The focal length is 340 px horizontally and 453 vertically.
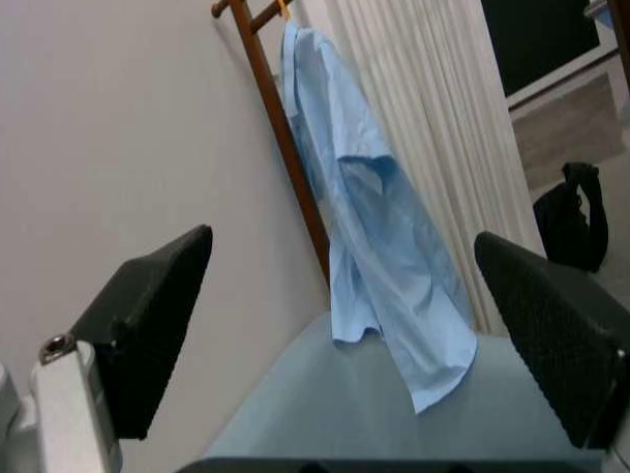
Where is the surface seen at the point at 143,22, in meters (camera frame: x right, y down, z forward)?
(-0.374, -0.349, 0.726)

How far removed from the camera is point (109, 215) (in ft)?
1.85

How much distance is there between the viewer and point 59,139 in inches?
20.93

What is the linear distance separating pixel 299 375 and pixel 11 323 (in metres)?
0.53

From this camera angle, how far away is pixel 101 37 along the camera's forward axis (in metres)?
0.64

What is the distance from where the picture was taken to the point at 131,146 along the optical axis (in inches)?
24.75

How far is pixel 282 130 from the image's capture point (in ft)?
3.00

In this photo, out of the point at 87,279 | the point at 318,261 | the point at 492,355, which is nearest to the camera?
the point at 87,279

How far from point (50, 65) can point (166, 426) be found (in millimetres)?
489

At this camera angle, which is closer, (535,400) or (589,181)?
(535,400)

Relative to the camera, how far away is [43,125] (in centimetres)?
51.9

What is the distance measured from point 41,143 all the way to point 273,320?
1.652 ft

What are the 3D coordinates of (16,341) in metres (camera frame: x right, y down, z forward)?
(-0.393, 0.103, 0.434)

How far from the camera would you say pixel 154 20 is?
29.58 inches

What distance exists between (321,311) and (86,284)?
58.8 centimetres

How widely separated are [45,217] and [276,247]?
48.7 cm

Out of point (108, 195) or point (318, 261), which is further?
point (318, 261)

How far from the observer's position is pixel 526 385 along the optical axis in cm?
65.5

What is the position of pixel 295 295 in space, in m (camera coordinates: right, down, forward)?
(-0.052, 0.117, 0.885)

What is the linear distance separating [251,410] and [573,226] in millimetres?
1438

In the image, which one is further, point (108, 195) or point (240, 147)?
point (240, 147)

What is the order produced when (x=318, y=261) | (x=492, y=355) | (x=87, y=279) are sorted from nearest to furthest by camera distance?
1. (x=87, y=279)
2. (x=492, y=355)
3. (x=318, y=261)

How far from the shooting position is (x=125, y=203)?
0.59 metres
